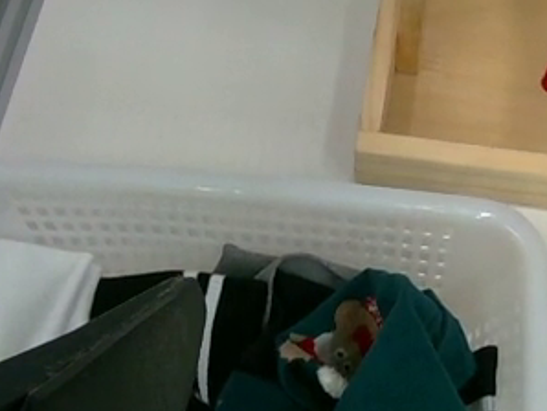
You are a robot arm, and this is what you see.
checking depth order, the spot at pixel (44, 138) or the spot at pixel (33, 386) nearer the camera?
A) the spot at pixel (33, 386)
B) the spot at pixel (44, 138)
A
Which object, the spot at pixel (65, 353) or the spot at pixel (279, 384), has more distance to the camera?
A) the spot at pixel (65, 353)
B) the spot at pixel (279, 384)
B
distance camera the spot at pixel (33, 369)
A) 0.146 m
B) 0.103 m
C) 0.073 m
B
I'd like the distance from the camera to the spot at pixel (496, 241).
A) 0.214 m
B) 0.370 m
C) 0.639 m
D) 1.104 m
B
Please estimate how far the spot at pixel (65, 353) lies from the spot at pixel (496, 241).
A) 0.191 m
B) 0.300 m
B
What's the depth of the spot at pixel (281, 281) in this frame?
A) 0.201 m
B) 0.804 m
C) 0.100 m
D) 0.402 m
D
